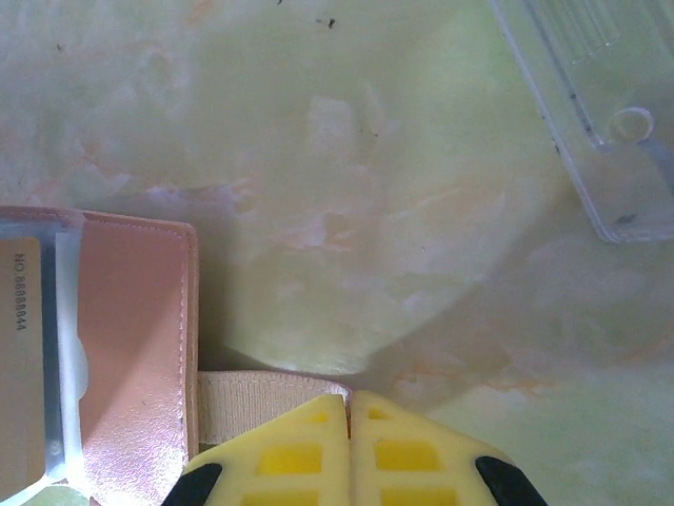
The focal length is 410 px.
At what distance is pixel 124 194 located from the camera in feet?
0.44

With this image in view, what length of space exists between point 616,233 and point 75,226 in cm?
13.2

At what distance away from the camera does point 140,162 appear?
5.09 inches

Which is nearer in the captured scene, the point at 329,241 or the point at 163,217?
the point at 329,241

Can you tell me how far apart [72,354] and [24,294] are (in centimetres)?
2.2

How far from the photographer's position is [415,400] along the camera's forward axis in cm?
9.6

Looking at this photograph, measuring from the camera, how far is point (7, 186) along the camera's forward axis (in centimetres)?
16.1

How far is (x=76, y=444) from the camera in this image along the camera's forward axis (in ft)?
0.41

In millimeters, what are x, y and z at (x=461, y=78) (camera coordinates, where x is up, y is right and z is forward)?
(38, 26, 87)

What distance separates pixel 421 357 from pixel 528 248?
0.03 meters

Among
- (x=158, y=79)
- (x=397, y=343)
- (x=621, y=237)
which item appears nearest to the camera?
(x=621, y=237)

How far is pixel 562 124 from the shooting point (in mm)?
80

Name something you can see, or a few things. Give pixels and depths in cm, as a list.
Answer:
- elastic strap [269, 405]: 11.1 cm

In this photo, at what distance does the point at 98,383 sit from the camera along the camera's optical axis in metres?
0.12

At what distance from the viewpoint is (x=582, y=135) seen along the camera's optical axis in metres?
0.08

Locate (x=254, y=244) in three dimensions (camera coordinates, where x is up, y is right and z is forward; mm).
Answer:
(3, -23, 113)

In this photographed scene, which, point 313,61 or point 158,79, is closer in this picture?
point 313,61
